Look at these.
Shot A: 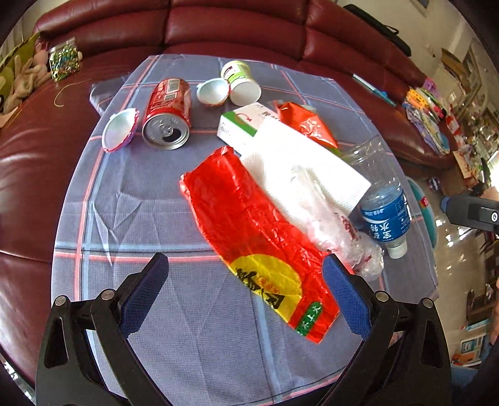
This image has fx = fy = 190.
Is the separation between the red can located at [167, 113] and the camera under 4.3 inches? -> no
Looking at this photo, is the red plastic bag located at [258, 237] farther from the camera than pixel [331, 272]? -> yes
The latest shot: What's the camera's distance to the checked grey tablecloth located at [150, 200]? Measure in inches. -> approx. 7.0 inches
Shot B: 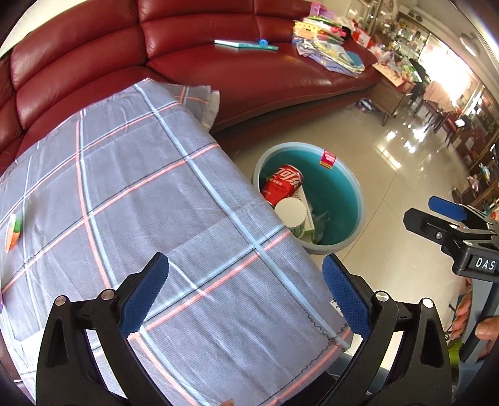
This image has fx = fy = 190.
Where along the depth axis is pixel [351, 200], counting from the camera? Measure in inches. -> approx. 14.4 inches
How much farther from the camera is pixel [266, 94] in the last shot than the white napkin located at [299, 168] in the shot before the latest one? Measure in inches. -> 15.4 inches
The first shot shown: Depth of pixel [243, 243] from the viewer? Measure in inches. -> approx. 6.5 inches
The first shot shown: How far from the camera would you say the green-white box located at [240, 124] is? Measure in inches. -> approx. 8.2 inches
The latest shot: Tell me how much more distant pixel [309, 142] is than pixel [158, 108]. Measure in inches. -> approx. 28.5 inches
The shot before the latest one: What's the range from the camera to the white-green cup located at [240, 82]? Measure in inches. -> approx. 9.7 inches
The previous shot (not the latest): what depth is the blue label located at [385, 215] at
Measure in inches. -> approx. 6.6 inches
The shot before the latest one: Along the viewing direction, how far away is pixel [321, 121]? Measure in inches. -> approx. 7.9 inches
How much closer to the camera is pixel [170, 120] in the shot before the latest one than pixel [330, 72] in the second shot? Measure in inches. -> 23.1 inches
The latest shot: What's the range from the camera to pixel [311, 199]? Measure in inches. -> approx. 19.3 inches
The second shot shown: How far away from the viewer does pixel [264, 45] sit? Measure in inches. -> approx. 29.5 inches
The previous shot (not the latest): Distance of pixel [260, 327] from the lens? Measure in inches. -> approx. 5.6 inches
